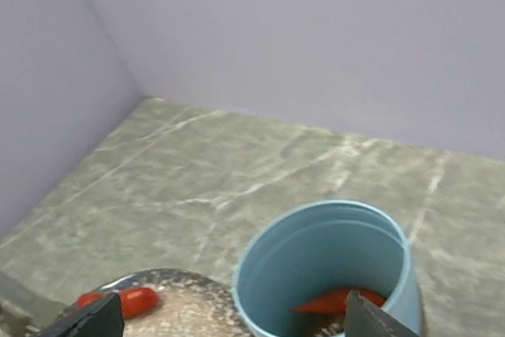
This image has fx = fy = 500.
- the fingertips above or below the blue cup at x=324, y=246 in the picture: below
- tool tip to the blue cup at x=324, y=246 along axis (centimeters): 14.3
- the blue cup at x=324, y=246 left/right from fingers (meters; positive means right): 0.058
